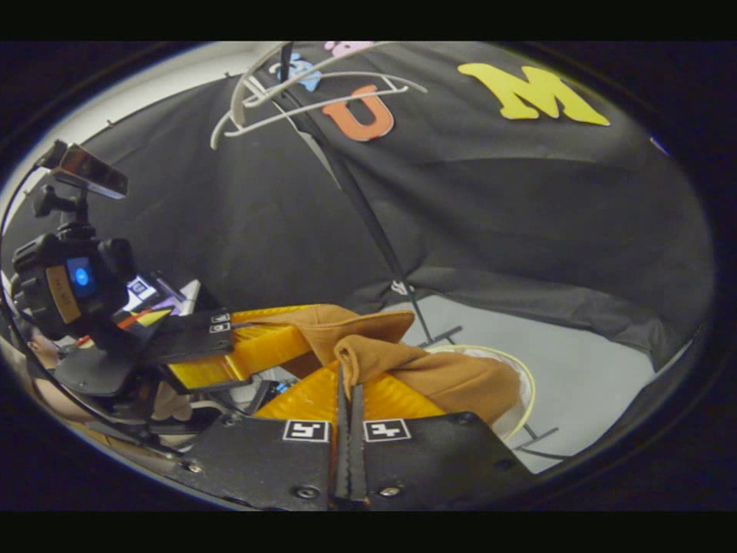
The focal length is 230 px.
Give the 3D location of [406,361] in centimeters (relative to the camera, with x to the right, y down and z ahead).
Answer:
(2.5, 5.9, 13.5)

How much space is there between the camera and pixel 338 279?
3.409 feet

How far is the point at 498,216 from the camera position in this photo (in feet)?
2.019

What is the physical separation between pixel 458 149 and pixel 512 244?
0.378 meters

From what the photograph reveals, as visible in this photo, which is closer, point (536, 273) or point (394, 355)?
point (394, 355)

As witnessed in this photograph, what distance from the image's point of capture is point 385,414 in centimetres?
8.4

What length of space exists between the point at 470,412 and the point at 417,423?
24 millimetres

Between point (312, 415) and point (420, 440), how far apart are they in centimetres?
4.9

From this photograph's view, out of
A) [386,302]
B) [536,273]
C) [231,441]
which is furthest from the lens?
[386,302]

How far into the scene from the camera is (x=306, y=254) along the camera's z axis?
0.998 meters

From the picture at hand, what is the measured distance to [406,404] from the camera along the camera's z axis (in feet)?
0.300

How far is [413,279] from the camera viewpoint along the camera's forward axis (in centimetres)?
94.6

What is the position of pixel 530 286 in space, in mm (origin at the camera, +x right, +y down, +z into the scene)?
(607, 22, 690)

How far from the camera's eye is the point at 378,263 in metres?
0.947

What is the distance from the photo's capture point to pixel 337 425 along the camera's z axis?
0.245 ft

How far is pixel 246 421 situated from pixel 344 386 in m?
0.059

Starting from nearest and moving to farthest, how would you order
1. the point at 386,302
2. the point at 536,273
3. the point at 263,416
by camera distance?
the point at 263,416 → the point at 536,273 → the point at 386,302

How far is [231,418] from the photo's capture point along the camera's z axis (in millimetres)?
60

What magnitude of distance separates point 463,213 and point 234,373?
2.478 ft

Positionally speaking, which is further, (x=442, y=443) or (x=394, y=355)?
(x=394, y=355)

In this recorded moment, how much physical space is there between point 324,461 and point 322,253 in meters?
0.972

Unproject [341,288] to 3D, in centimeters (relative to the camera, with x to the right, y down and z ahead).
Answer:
(-12.4, 6.1, 106.4)

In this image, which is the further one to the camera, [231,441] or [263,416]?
[263,416]
